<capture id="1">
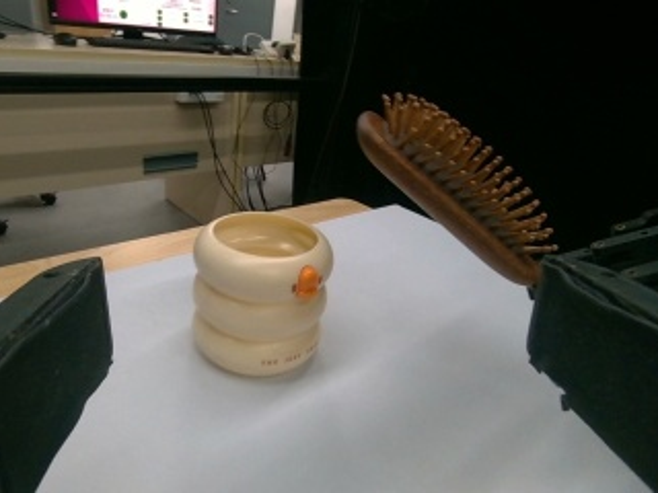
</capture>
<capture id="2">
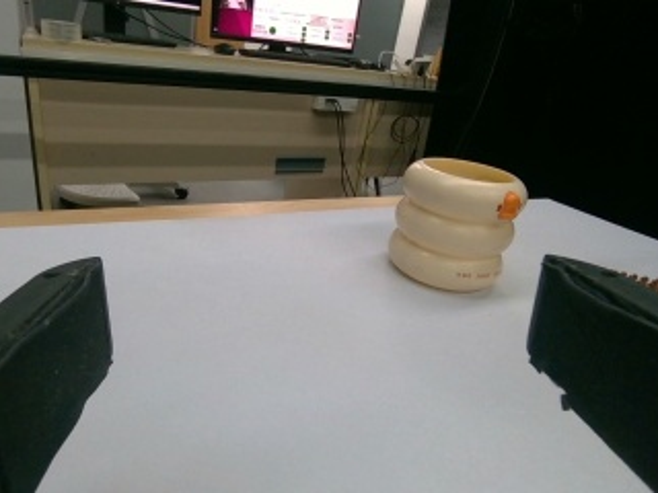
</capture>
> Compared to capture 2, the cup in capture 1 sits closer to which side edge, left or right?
left
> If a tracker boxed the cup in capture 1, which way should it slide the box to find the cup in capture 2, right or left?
right
